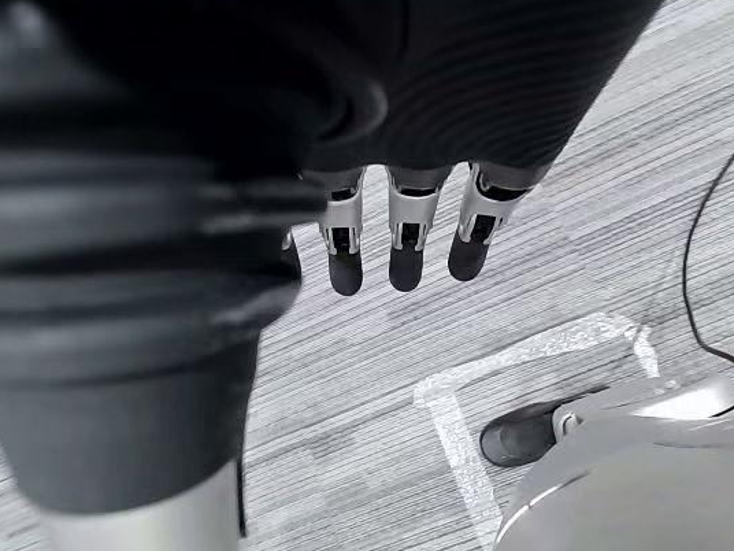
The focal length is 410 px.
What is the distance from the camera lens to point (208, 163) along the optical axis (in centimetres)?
4.6

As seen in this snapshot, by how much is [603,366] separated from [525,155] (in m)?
0.52

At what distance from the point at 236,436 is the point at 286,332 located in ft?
1.91

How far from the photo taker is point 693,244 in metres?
0.52

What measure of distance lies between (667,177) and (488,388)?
0.36m

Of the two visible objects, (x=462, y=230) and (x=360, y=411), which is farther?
(x=360, y=411)

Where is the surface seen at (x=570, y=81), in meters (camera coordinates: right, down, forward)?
(0.032, -0.030, 0.067)

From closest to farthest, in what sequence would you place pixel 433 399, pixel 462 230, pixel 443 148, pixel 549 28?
pixel 549 28
pixel 443 148
pixel 462 230
pixel 433 399

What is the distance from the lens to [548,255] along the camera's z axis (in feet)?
1.84

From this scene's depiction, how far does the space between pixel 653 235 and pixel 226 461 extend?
621 millimetres

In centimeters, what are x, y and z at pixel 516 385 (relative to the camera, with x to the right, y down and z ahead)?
(19.6, 14.5, 53.2)

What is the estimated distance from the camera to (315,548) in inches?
21.83

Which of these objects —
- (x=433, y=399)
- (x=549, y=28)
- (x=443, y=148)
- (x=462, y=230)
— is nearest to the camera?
(x=549, y=28)

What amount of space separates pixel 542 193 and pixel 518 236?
0.07 m

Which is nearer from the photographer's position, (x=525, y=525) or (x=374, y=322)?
(x=525, y=525)

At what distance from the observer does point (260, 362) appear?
2.084 ft

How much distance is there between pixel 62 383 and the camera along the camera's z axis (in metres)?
0.05

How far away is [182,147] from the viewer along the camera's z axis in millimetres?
44

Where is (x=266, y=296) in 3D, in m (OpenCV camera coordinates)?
(-0.014, 0.003, 0.059)

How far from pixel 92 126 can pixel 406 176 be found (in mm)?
93

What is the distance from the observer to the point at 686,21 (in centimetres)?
58.3

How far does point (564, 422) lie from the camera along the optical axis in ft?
1.55

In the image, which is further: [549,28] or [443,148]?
[443,148]
